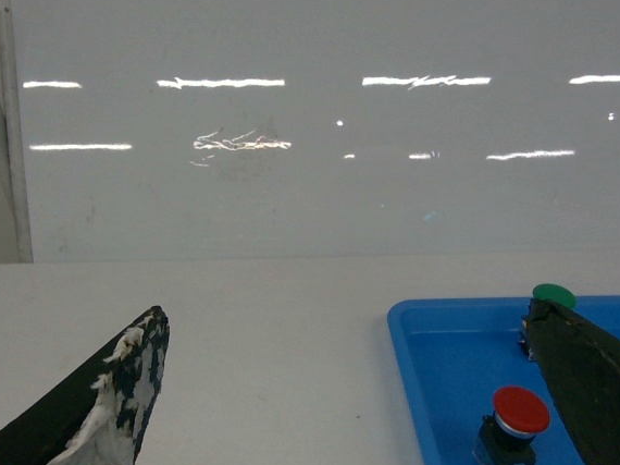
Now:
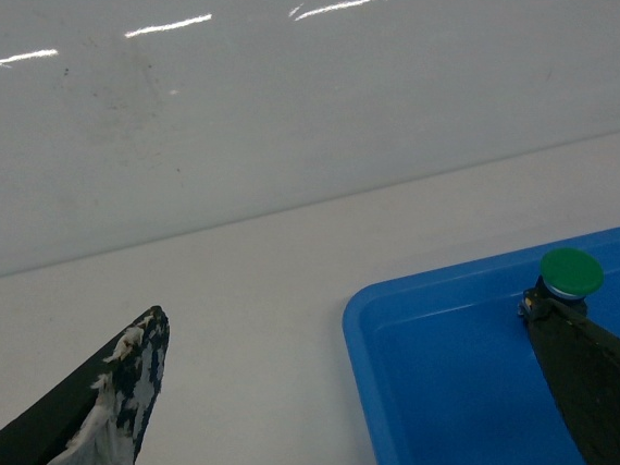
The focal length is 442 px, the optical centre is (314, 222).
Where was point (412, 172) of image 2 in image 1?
[444, 249]
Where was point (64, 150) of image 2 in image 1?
[201, 180]
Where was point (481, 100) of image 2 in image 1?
[501, 204]
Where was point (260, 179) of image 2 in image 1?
[330, 230]
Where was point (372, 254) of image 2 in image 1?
[409, 292]
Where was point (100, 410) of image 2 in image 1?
on the gripper
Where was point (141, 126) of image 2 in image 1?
[258, 174]
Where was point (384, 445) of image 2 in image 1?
[412, 388]
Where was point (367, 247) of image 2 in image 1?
[405, 288]
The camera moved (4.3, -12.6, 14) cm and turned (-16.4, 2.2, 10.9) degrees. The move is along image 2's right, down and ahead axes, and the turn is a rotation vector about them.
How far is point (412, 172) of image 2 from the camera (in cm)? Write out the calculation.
In image 1: (444, 249)
Lens distortion: small
Corrected for the turn = (444, 249) rotated by (16.4, -2.2, -10.9) degrees = (420, 97)
Shift in y = 97 - 172 = -75 px
Pixels from centre = 97 - 222 = -125 px
Depth = (focal length * move down - pixels from centre * move ahead) / shift = (442 * (-12.6) - (-125) * 14) / (-75) = (-5569.2 - (-1750)) / (-75) = -3819.2 / (-75) = 50.9 cm
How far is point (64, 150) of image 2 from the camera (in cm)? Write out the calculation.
In image 1: (201, 180)
Lens distortion: small
Corrected for the turn = (201, 180) rotated by (16.4, -2.2, -10.9) degrees = (156, 71)
Shift in x = 156 - 64 = 92 px
Pixels from centre = 156 - 314 = -158 px
Depth = (focal length * move right - pixels from centre * move ahead) / shift = (442 * 4.3 - (-158) * 14) / 92 = (1900.6 - (-2212)) / 92 = 4112.6 / 92 = 44.7 cm
